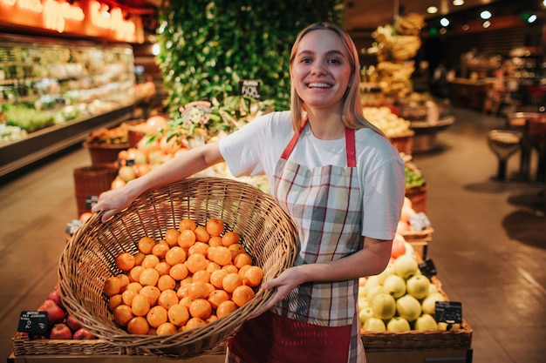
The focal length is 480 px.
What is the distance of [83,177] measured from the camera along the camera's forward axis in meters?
4.71

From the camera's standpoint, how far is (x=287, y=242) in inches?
62.7

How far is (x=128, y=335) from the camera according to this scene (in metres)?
1.34

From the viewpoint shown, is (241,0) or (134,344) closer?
(134,344)

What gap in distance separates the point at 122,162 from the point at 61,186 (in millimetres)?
3209

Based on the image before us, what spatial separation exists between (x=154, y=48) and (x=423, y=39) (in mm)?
15272

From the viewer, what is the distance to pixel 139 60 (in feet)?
51.9

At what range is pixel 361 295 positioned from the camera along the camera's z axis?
2.82 m

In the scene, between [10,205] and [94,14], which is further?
[94,14]

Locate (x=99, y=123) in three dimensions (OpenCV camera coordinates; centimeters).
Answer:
(-396, -134, 1098)

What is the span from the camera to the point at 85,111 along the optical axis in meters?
10.5

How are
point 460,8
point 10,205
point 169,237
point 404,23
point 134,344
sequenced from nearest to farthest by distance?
point 134,344 → point 169,237 → point 10,205 → point 404,23 → point 460,8

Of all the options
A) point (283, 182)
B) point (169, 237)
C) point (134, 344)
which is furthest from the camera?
point (169, 237)

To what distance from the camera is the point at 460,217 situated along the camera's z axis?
568cm

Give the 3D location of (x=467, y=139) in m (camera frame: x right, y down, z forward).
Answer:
(4.37, -0.94, 10.81)

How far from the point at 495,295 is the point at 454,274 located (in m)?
0.43

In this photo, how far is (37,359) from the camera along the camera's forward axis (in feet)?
7.52

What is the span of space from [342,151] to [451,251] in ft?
11.8

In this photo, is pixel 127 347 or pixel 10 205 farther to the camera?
pixel 10 205

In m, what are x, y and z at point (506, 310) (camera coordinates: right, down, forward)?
(1.74, 0.96, 3.57)

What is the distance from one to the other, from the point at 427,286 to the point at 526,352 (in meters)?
0.96

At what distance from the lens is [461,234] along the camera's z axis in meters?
5.12

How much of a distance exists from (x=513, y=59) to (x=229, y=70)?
13.5 metres
